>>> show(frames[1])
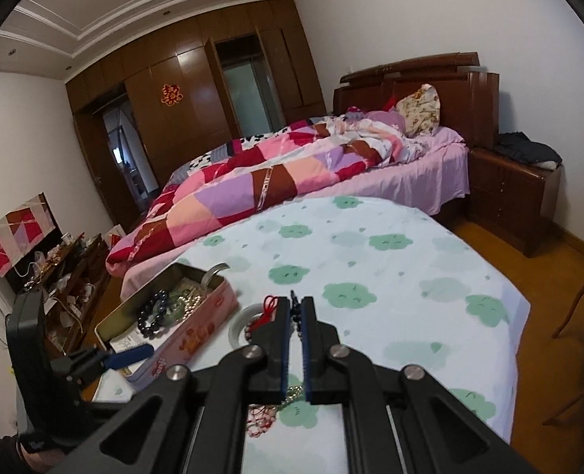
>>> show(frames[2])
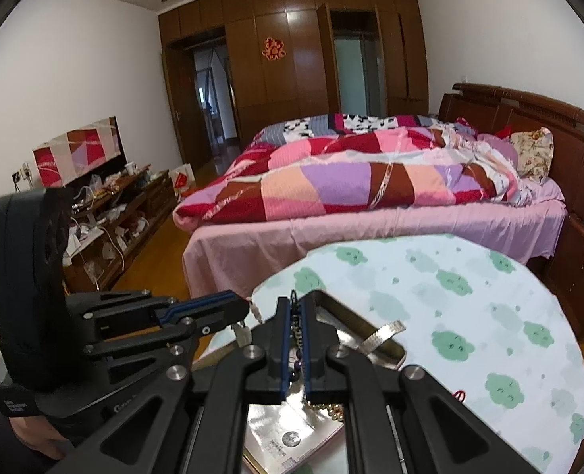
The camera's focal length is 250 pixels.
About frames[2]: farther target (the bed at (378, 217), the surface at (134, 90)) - the surface at (134, 90)
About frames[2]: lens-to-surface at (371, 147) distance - 1039 millimeters
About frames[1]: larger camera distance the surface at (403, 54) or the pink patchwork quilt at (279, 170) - the surface at (403, 54)
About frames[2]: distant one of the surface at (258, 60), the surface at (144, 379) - the surface at (258, 60)
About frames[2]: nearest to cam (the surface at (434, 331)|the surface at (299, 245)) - the surface at (434, 331)
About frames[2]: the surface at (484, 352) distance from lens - 220 millimeters
